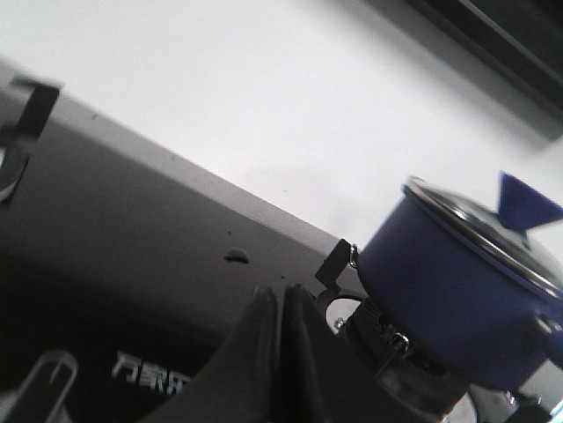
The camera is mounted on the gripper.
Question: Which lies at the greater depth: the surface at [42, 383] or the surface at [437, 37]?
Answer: surface at [437, 37]

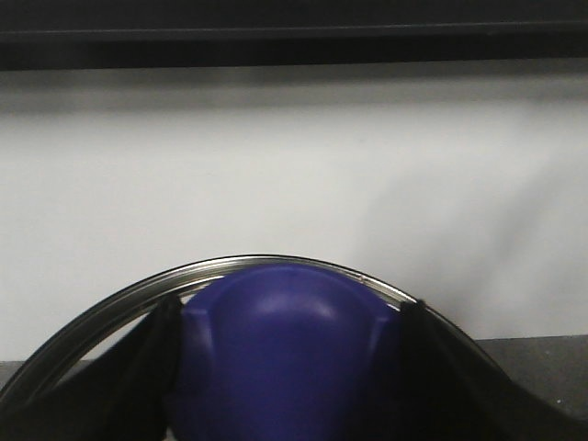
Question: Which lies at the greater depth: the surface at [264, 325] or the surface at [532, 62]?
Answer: surface at [532, 62]

